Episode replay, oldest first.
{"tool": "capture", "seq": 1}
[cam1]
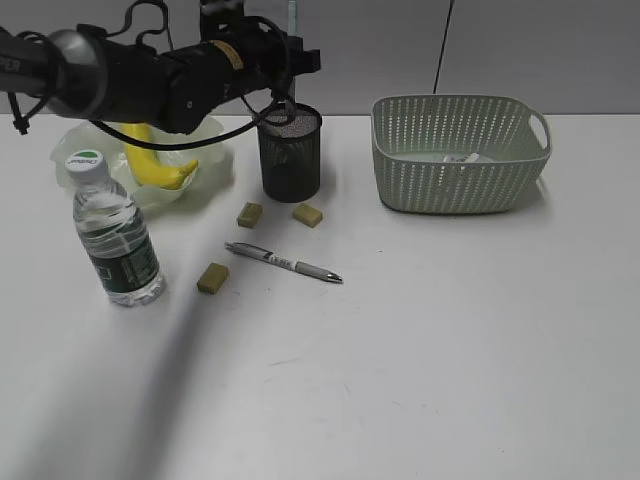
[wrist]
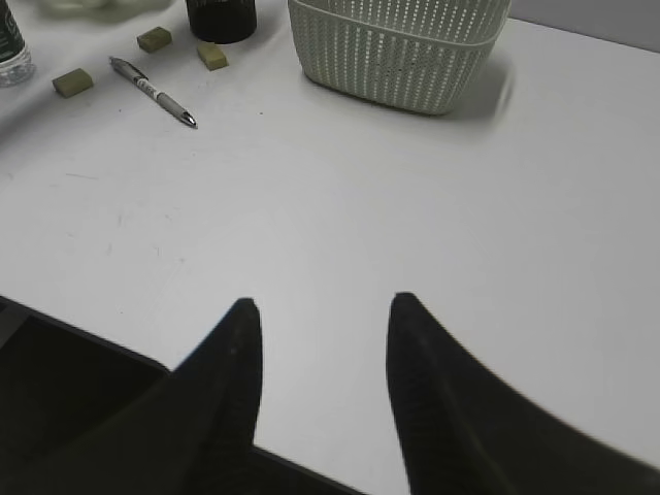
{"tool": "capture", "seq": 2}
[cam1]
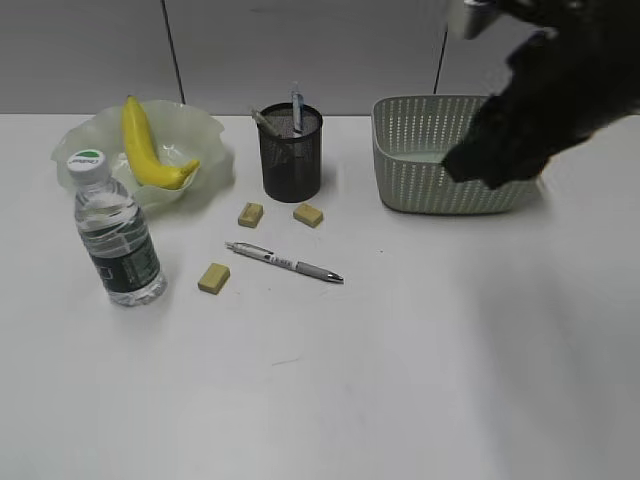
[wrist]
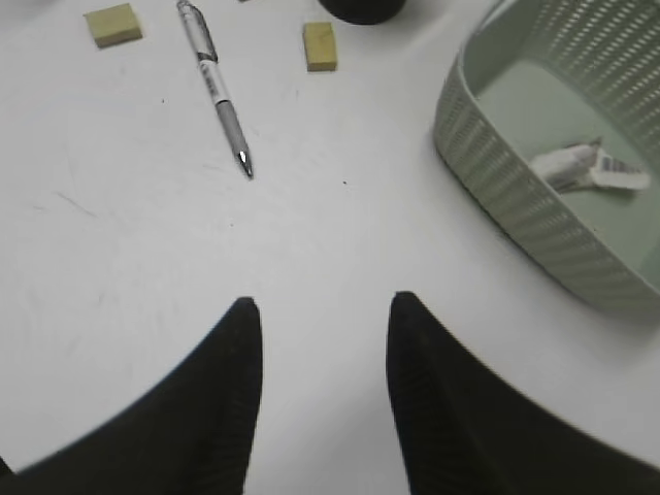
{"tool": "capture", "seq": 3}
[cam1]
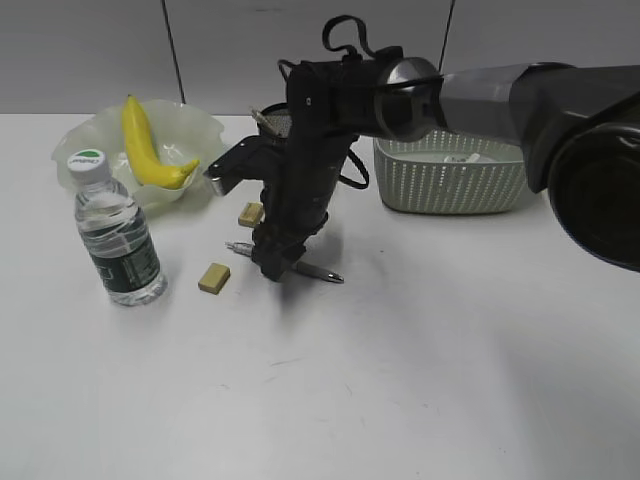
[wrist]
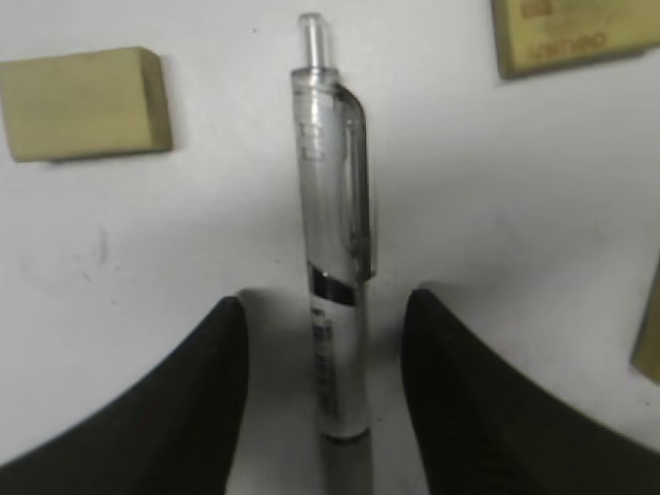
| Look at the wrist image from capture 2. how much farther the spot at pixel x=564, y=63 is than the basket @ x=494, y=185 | 68 mm |
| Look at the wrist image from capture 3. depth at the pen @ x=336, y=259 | 111 mm |
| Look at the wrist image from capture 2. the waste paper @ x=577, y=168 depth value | 349 mm |
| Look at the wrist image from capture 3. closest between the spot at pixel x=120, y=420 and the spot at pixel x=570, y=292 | The spot at pixel x=120, y=420 |
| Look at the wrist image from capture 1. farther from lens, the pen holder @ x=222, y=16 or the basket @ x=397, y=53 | The pen holder |
